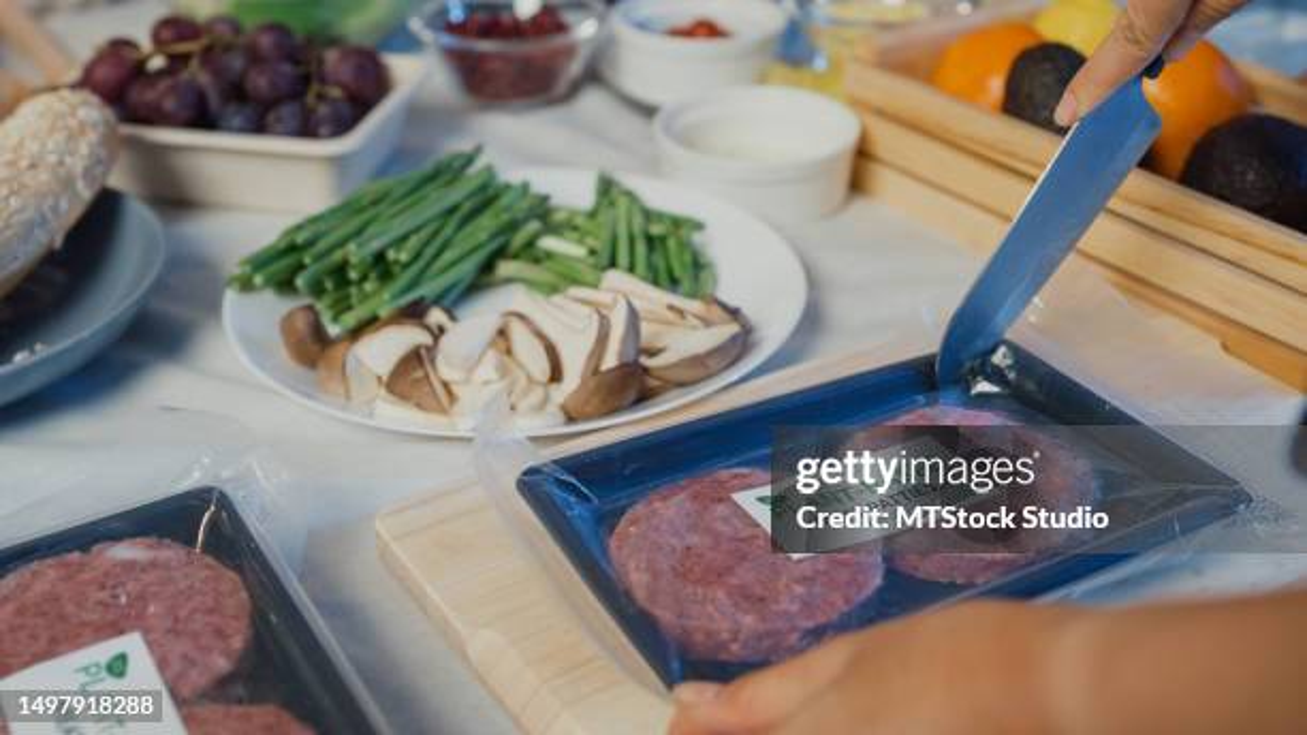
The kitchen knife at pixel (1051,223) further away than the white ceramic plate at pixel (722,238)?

no

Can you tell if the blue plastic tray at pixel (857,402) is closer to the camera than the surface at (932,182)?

yes

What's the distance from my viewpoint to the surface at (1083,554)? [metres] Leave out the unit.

0.674

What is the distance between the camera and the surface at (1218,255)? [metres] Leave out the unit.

0.843

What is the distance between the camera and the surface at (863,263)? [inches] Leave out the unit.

37.7

